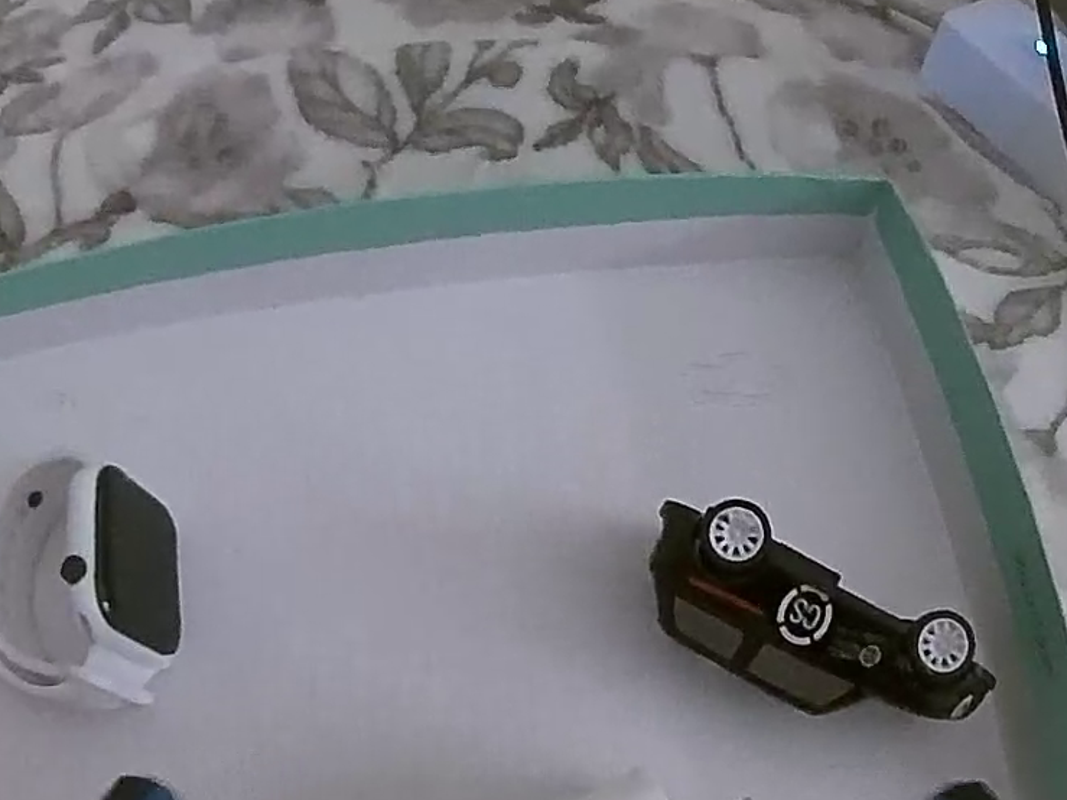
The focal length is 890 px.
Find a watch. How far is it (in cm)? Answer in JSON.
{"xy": [81, 592], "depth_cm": 15.4}
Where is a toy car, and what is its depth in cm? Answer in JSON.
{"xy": [739, 600], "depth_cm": 15.9}
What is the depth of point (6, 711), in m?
0.178
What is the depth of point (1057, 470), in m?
0.206
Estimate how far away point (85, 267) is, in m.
0.199
